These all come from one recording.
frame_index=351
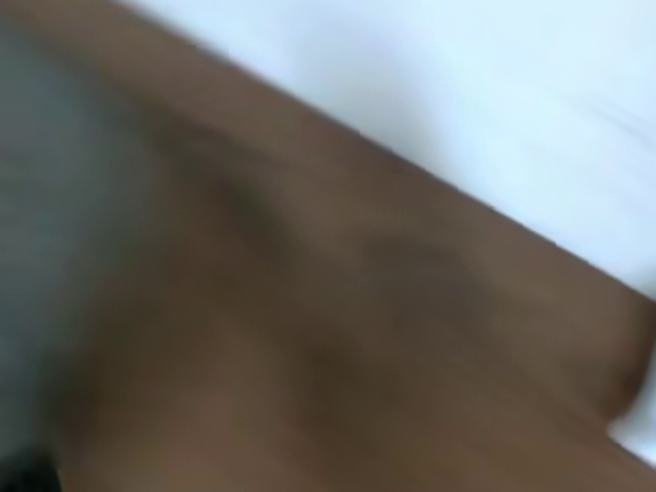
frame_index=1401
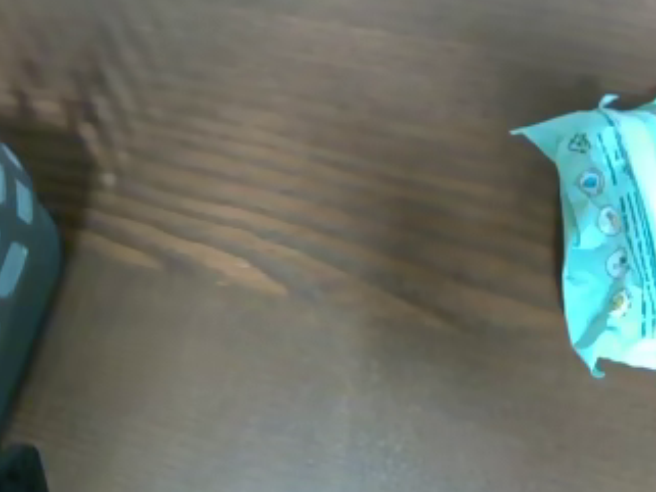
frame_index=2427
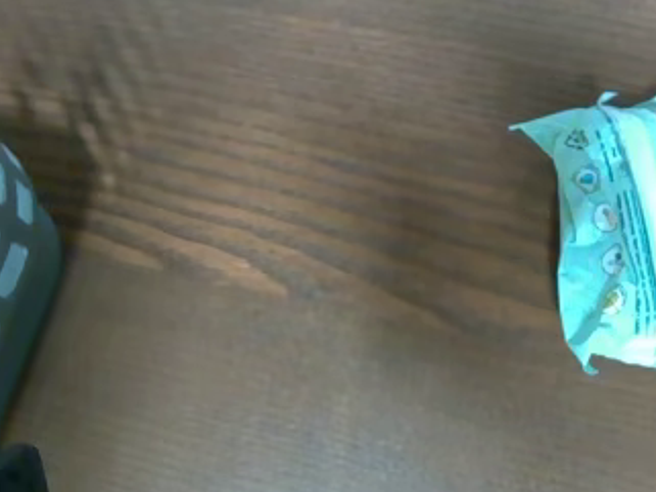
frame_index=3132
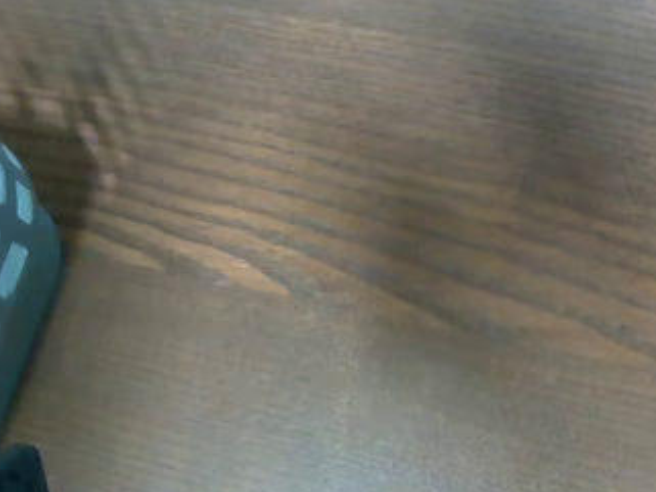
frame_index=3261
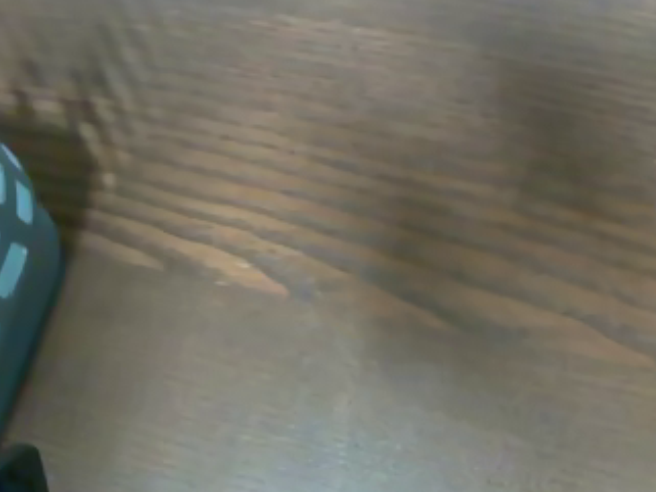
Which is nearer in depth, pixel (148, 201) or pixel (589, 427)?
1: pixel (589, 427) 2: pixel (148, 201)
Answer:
1: pixel (589, 427)
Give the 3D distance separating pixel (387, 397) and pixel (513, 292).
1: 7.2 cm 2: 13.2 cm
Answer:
1: 7.2 cm
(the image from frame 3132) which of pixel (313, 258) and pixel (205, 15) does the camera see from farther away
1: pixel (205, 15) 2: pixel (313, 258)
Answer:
1: pixel (205, 15)
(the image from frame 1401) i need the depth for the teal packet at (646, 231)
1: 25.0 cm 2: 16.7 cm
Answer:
1: 25.0 cm
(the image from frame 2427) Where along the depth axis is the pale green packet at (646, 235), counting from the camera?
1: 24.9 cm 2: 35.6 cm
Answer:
1: 24.9 cm
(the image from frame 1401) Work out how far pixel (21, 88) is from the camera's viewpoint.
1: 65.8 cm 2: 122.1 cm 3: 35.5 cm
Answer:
3: 35.5 cm
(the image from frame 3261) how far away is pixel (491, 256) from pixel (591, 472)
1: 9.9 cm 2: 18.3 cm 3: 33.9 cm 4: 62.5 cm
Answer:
1: 9.9 cm
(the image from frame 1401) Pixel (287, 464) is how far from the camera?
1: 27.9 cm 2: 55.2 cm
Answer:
1: 27.9 cm
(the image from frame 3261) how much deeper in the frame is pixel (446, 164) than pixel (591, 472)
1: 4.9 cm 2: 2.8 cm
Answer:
1: 4.9 cm
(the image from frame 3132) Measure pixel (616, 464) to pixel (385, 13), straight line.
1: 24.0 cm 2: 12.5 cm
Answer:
1: 24.0 cm
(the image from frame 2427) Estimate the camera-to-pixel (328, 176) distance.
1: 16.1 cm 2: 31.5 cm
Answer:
2: 31.5 cm
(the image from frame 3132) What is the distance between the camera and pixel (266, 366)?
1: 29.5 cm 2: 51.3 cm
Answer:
1: 29.5 cm
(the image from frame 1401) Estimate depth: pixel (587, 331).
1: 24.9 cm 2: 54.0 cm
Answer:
1: 24.9 cm
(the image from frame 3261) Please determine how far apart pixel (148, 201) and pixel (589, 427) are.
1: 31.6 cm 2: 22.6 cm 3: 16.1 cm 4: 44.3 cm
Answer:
2: 22.6 cm
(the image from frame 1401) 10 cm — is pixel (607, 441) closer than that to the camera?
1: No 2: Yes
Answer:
1: No
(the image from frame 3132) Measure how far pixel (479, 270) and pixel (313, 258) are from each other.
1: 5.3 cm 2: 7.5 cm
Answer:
2: 7.5 cm
